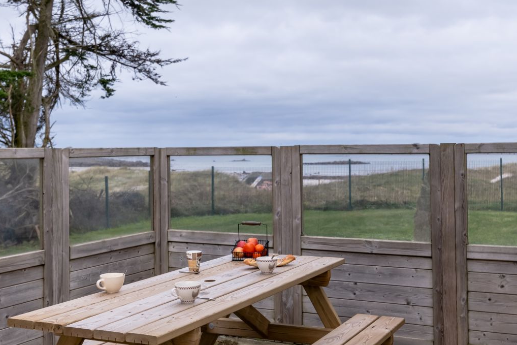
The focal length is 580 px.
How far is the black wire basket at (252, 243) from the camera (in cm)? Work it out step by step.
Endpoints: (243, 221), (243, 260)
True size ≈ 28.8 cm
Size in the image = 260 - 221 = 39 px
Depth = focal length · true size / size in the image = 580 · 28.8 / 39 = 428.3 cm
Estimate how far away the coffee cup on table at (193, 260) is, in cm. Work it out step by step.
Endpoints: (194, 250), (194, 273)
True size ≈ 14.9 cm
Size in the image = 273 - 250 = 23 px
Depth = focal length · true size / size in the image = 580 · 14.9 / 23 = 375.7 cm
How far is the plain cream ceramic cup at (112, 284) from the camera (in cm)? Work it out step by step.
Endpoints: (95, 282), (123, 282)
True size ≈ 15.9 cm
Size in the image = 123 - 95 = 28 px
Depth = focal length · true size / size in the image = 580 · 15.9 / 28 = 329.4 cm
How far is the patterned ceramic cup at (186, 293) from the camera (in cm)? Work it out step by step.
Endpoints: (172, 289), (200, 289)
True size ≈ 14.5 cm
Size in the image = 200 - 172 = 28 px
Depth = focal length · true size / size in the image = 580 · 14.5 / 28 = 300.4 cm
